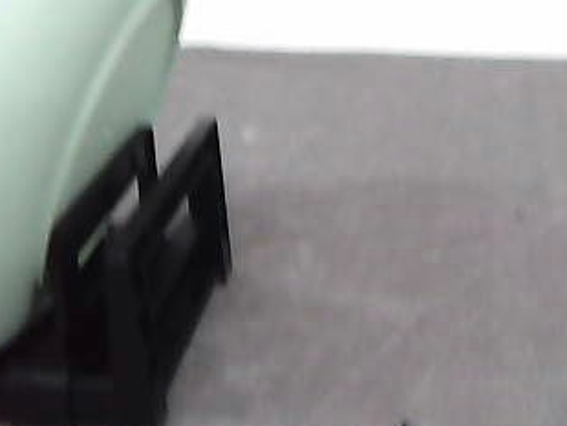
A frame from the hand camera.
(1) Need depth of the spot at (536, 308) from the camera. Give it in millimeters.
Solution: 361 millimeters.
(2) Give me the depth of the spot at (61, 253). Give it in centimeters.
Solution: 27.7 centimeters.
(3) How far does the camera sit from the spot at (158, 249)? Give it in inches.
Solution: 12.9 inches.
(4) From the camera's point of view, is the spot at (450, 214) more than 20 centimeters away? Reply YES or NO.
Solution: YES.
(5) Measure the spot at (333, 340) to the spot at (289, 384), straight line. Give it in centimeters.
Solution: 3.2 centimeters.
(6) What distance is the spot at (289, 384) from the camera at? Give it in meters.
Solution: 0.324 meters.
